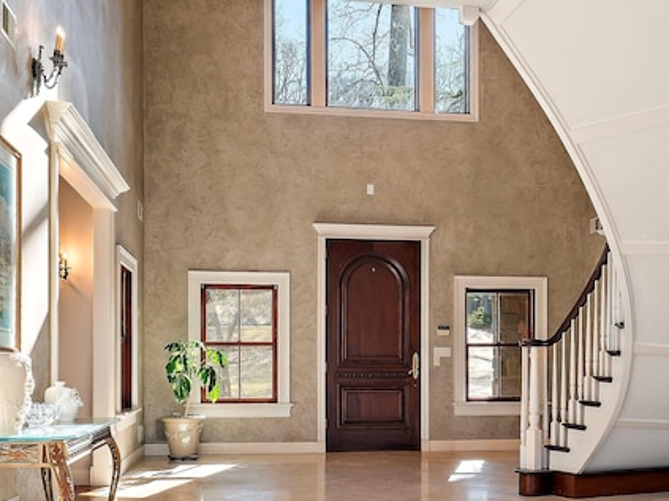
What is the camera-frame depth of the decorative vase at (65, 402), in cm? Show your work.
Opposite edges: (52, 384), (76, 418)
True span across the view ~ 22.5 cm
Apparent span = sqrt((76 - 52)**2 + (418 - 384)**2) = 42 px
Focal length ~ 850 px
Distance = focal length * true span / apparent span = 850 * 22.5 / 42 = 455.4 cm
